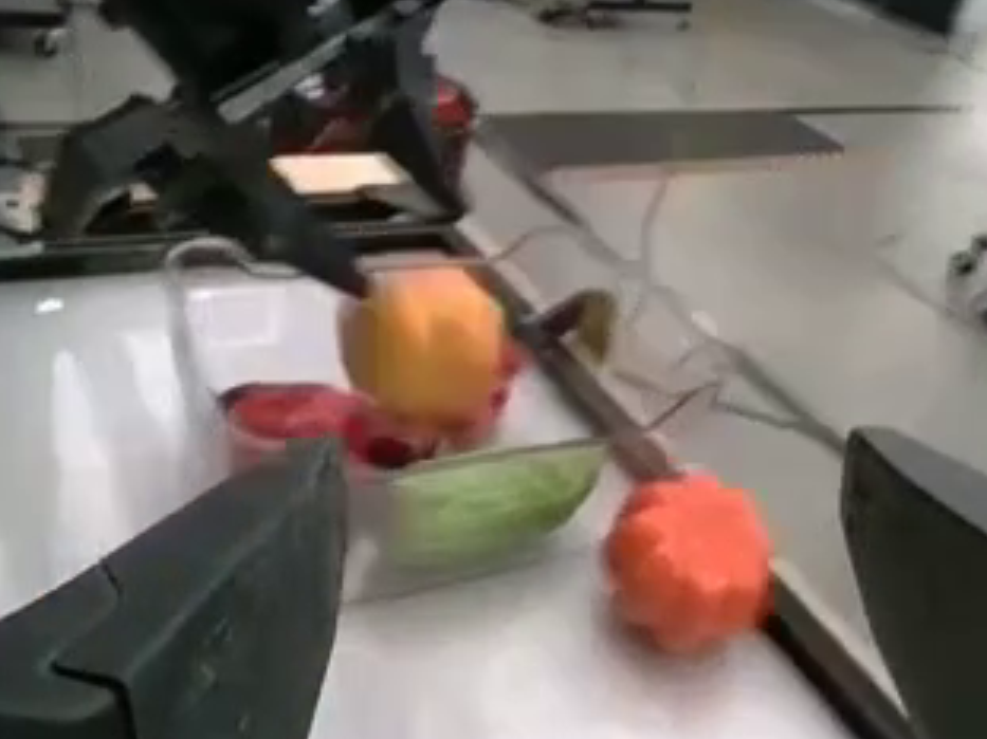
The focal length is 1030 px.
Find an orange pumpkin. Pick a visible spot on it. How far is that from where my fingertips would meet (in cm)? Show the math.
Where the fingertips would meet: pixel (599, 481), depth ≈ 10.9 cm
Orange pumpkin: pixel (690, 540), depth ≈ 46.5 cm
Ahead = object depth − fingertip depth = 46.5 − 10.9 = 35.6 cm
Right of the fingertips ≈ 7.6 cm
Down from the fingertips ≈ 8.8 cm
Straight-line distance = √(ahead² + right² + down²) = √(35.6² + 7.6² + 8.8²) = 37.5 cm
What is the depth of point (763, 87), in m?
5.018
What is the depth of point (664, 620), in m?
0.460
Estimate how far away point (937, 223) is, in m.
3.812
